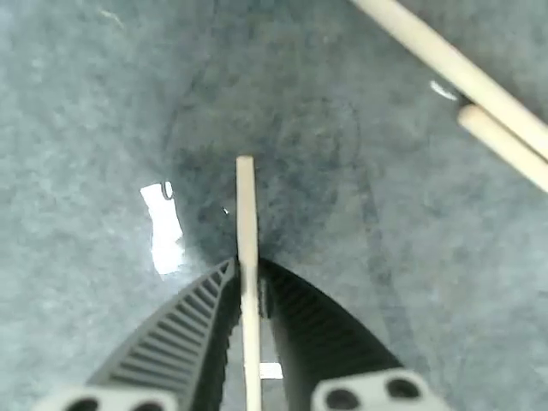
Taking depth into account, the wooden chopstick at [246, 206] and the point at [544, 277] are 9.9 centimetres apart.
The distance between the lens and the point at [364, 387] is 7.4 centimetres.
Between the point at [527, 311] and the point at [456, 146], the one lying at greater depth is the point at [527, 311].
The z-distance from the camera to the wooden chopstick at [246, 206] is 10.9 centimetres.
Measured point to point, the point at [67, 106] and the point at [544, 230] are 13.6 centimetres apart.
